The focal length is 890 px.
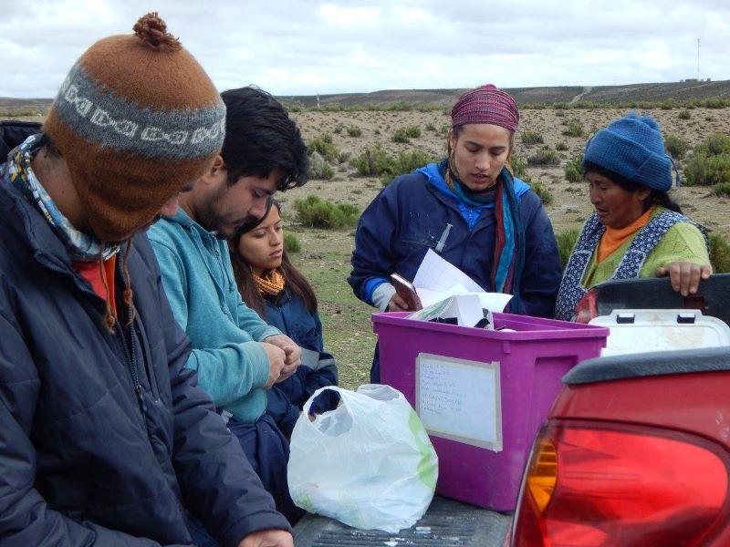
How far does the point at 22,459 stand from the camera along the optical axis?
5.26 ft

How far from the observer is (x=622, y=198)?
3.46 metres

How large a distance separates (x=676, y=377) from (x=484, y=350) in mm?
1268

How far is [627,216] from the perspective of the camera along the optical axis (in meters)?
3.48

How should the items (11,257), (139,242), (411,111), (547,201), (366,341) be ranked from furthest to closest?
(411,111) > (547,201) > (366,341) > (139,242) > (11,257)

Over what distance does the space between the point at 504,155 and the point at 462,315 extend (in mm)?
1109

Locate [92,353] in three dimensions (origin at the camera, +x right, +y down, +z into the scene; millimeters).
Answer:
(-531, 156, 1744)

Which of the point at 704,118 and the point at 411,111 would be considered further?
the point at 411,111

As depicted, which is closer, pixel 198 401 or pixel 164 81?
pixel 164 81

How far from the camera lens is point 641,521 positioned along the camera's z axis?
1293mm

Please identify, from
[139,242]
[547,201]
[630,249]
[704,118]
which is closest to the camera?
[139,242]

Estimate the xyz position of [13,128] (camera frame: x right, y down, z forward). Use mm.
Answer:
(-766, -317, 1947)

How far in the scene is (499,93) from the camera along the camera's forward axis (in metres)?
3.63

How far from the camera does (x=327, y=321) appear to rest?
7.88 meters

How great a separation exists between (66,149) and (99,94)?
0.41 feet

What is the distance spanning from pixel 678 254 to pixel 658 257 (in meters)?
0.12

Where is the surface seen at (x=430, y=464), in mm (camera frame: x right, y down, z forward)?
(195, 570, 2666)

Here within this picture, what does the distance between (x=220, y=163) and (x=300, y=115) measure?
131 feet

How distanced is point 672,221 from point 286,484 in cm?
173

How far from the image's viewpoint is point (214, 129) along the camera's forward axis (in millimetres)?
1889

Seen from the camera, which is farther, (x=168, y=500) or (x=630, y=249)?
(x=630, y=249)

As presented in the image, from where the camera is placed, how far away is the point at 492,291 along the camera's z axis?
3701mm

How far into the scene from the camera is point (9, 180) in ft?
5.69
